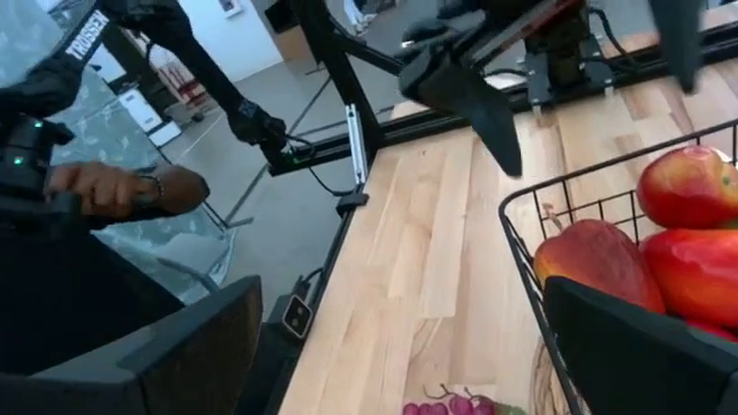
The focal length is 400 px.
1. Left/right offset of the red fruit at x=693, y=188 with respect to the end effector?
Right by 21.3 centimetres
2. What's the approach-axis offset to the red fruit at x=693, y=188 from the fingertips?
About 16.7 centimetres
